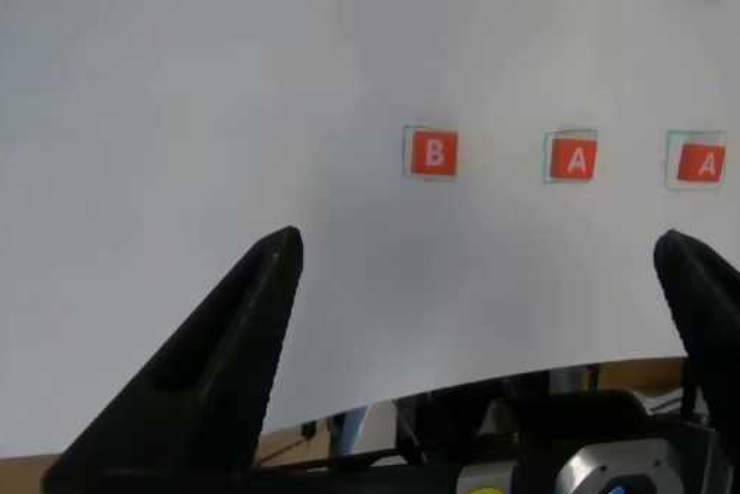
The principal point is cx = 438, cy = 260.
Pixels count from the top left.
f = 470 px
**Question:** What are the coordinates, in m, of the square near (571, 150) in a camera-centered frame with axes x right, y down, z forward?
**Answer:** (0.100, -0.082, 0.352)

